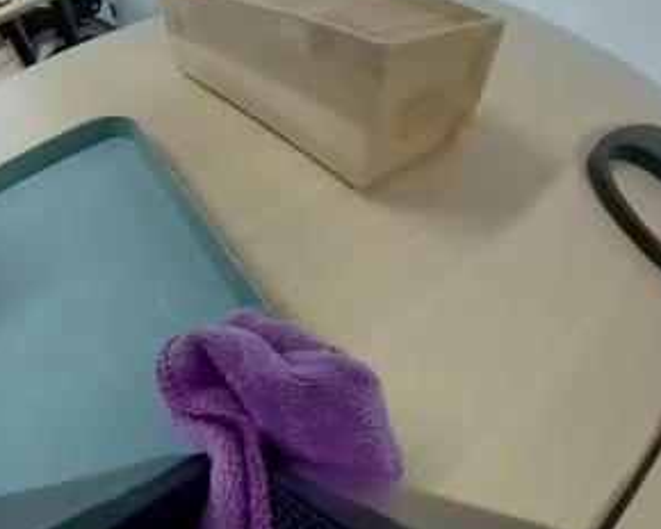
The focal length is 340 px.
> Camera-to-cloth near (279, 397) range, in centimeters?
9.6
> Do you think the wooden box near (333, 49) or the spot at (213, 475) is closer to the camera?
spot at (213, 475)
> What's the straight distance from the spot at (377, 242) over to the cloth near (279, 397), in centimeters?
10.1
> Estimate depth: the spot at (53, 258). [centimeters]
14.7
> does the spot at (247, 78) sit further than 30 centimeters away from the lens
no
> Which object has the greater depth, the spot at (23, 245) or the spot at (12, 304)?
spot at (23, 245)
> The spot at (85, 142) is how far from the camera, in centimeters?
20.3
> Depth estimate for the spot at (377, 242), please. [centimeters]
17.6
